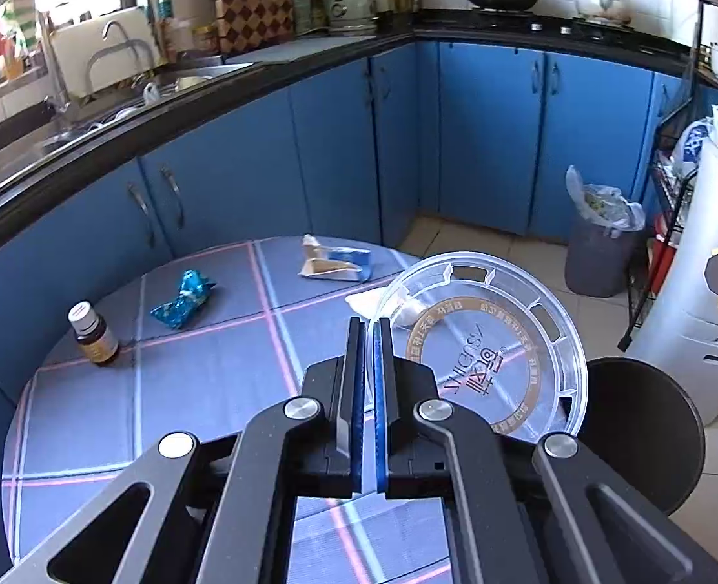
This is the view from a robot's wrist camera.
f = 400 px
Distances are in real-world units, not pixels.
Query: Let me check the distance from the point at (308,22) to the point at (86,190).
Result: 1299 mm
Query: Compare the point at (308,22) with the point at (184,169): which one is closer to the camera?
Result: the point at (184,169)
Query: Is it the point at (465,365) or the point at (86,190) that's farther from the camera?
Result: the point at (86,190)
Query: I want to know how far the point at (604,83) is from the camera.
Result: 962 mm
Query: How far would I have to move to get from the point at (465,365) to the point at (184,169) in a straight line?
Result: 593 mm
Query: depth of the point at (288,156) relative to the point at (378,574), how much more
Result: 579 mm
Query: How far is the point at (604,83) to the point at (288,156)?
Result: 1010 mm
